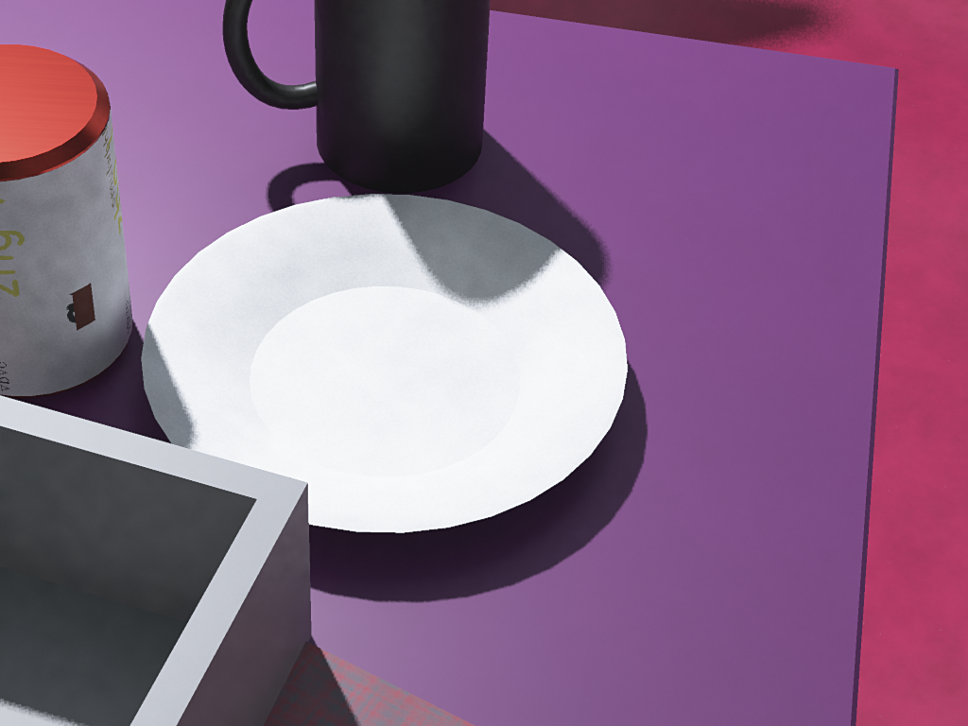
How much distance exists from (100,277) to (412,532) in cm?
14.3

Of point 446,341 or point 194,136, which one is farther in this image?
point 194,136

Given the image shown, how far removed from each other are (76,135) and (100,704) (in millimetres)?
188

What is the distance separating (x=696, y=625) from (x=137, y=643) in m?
0.185

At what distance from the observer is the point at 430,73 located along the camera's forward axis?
80.5 centimetres

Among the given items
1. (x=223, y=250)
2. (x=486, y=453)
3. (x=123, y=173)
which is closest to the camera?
(x=486, y=453)

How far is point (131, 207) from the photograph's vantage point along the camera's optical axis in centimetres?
83.1

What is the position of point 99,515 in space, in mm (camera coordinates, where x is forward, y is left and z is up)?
(654, 122, -49)

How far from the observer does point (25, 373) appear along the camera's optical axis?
73.8 centimetres

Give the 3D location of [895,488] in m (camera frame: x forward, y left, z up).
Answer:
(1.865, -0.373, -0.114)

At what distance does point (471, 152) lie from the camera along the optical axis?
85.1cm

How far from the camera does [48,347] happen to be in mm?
732

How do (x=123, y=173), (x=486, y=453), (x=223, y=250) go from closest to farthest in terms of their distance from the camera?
(x=486, y=453)
(x=223, y=250)
(x=123, y=173)

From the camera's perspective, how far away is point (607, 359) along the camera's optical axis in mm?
756

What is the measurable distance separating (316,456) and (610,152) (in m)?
0.216

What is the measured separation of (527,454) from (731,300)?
12.8 cm

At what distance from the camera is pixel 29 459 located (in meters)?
0.646

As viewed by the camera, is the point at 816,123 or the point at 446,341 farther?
the point at 816,123

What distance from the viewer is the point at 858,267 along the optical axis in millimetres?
825

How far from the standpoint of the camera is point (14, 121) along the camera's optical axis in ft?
2.269

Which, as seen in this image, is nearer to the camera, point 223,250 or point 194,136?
point 223,250

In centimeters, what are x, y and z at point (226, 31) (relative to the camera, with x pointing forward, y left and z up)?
(81.4, 10.2, 13.1)
